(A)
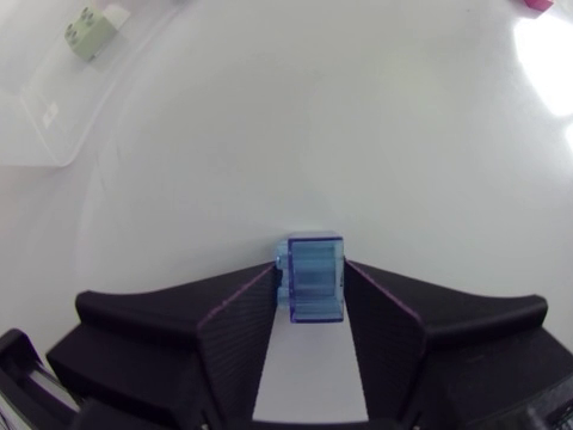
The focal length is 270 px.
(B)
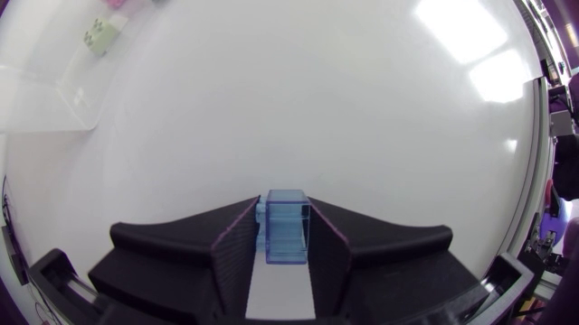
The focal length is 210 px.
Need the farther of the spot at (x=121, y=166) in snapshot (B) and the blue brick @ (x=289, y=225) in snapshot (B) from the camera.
The spot at (x=121, y=166) in snapshot (B)
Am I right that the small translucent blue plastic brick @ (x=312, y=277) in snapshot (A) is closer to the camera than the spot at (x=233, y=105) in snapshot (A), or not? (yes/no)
Yes
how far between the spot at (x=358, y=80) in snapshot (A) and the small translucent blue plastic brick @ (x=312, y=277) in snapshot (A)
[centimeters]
9.7 cm
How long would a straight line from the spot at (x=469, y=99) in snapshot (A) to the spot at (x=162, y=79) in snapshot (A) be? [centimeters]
17.5 cm
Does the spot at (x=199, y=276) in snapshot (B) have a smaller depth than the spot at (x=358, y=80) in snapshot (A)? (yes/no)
Yes
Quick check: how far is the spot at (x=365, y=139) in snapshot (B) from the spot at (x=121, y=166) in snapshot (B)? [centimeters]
18.2 cm
